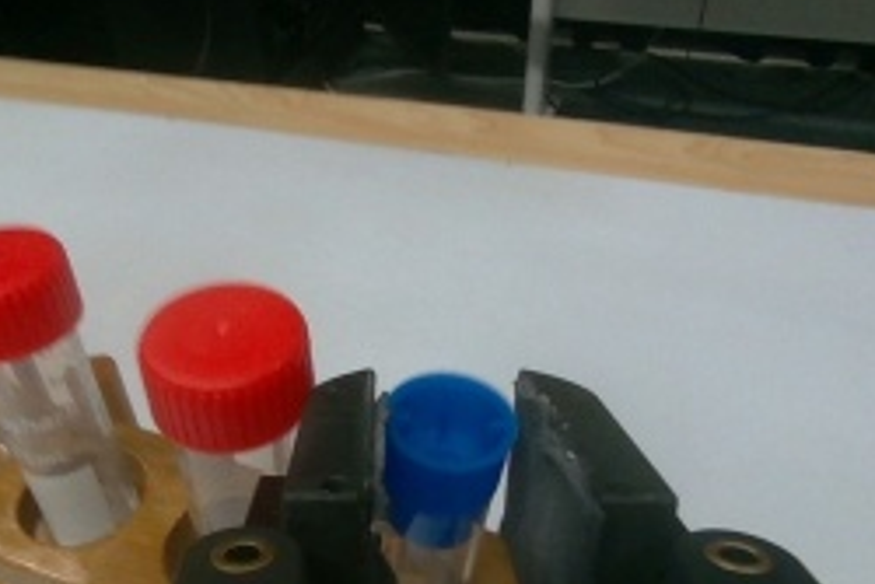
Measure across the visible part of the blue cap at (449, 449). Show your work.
True span ≈ 1.9 cm
Opposite edges: (449, 375), (449, 543)
Apparent span = 543 - 375 = 168 px
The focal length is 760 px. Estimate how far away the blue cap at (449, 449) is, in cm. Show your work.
Depth = focal length · true span / apparent span = 760 · 1.9 / 168 = 8.6 cm
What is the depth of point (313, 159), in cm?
39.6
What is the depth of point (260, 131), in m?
0.424
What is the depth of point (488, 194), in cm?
36.2
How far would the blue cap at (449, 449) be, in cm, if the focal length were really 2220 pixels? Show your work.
Depth = focal length · true span / apparent span = 2220 · 1.9 / 168 = 25.1 cm
